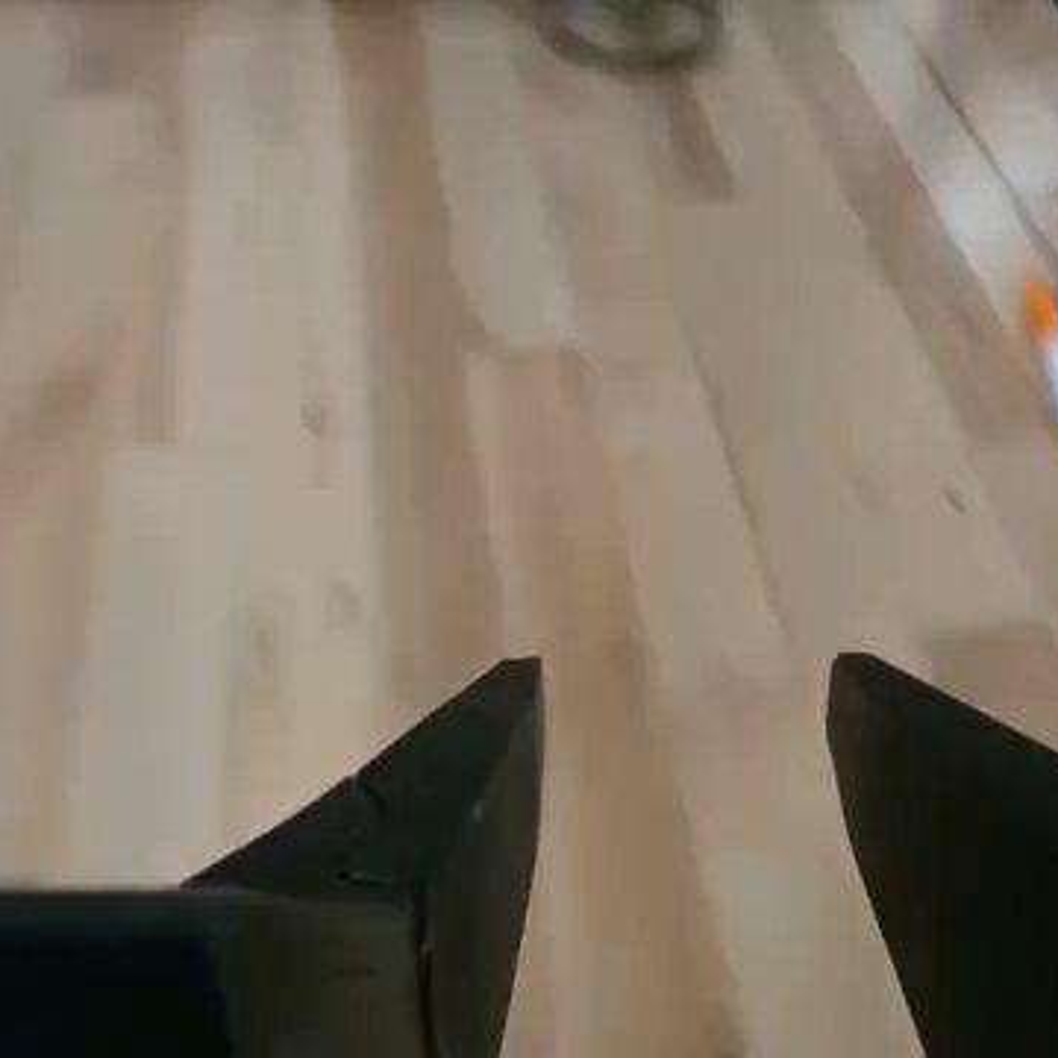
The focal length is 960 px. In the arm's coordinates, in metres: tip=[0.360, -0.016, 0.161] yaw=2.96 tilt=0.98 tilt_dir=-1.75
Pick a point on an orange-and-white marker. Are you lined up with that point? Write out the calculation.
Orange-and-white marker: pixel (1044, 298)
Where the gripper would land, going straight down: (654, 997)
Offset right in the image ≈ 0.171 m
Offset up in the image ≈ 0.265 m
Image right, in the arm's axes = (cos(yaw), sin(yaw)) = (cos(2.96), sin(2.96)) = (-0.984, 0.181)
Image up, in the arm's axes = (-sin(yaw), cos(yaw)) = (-0.181, -0.984)
Move = offset right × image right + offset up × image up = 0.171 × (-0.984, 0.181) + 0.265 × (-0.181, -0.984) = (-0.216, -0.230) m
Goal = tip + move = (0.360, -0.016) + (-0.216, -0.230) = (0.144, -0.246) m
Length of the move = √((-0.216)² + (-0.230)²) = 0.316 m
Lined up (within 0.02 m)? 0.316 ≥ 0.02, so no
